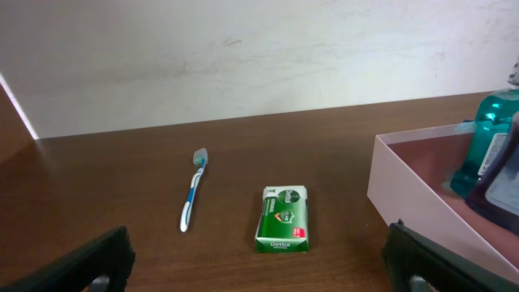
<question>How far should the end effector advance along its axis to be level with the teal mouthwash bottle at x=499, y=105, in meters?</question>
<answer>approximately 0.19 m</answer>
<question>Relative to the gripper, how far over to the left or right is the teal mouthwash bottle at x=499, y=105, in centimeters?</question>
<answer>right by 24 cm</answer>
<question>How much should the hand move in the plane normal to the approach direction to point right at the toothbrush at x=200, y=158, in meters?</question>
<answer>left by 0.10 m, then down by 0.15 m</answer>
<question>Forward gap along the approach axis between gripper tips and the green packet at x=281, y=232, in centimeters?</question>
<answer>approximately 14 cm</answer>
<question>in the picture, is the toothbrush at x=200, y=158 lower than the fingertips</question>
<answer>no</answer>
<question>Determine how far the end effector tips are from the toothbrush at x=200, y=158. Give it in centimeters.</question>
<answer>approximately 38 cm</answer>
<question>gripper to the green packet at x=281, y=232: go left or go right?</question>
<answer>right</answer>
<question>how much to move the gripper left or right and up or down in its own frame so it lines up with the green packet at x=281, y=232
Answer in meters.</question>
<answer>right by 0.02 m, then down by 0.13 m</answer>
